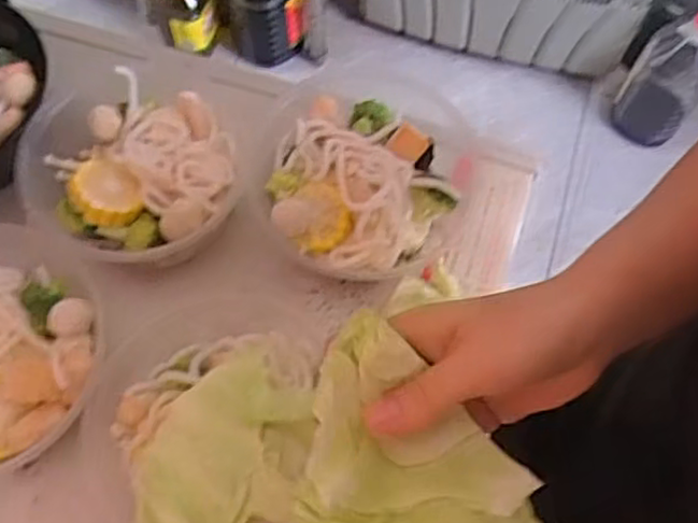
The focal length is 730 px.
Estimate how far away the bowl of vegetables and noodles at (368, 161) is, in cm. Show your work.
Endpoints: (368, 68), (368, 282)
True size ≈ 16.2 cm
Size in pixels = 282 − 68 = 214 px
Depth = focal length × true size ÷ size in pixels = 730 × 16.2 ÷ 214 = 55.3 cm
